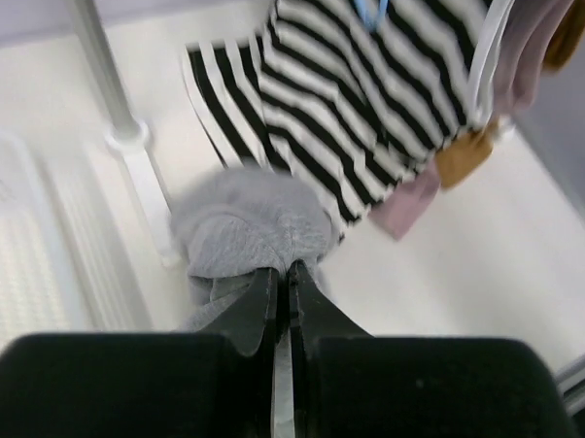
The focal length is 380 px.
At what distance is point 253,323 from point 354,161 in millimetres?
429

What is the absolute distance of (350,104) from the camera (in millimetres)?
516

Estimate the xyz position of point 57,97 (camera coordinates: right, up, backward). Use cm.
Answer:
(-32.1, 16.6, -51.4)

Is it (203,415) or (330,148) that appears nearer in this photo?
(203,415)

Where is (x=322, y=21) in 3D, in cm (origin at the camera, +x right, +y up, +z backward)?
(3.8, 25.5, -48.8)

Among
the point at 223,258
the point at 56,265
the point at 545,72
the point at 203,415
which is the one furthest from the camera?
the point at 545,72

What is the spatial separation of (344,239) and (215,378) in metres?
0.462

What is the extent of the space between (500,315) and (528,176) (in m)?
0.230

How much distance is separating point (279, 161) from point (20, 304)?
341mm

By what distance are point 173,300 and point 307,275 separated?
347 mm

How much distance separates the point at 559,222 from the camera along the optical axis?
0.549 meters

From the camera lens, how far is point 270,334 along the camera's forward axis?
0.266 feet

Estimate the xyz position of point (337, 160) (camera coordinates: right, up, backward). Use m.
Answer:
(0.057, 0.074, -0.482)

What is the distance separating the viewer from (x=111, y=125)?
1.558ft

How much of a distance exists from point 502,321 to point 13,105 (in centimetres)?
70.1

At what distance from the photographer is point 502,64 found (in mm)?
374

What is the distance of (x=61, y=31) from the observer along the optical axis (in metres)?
0.552

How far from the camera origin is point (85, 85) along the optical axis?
52.6 cm

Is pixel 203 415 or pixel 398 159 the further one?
pixel 398 159

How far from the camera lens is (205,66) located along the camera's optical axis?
1.849ft

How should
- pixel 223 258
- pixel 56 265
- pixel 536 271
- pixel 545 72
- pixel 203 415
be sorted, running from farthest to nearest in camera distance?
1. pixel 536 271
2. pixel 545 72
3. pixel 56 265
4. pixel 223 258
5. pixel 203 415

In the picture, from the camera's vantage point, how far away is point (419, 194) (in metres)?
0.504
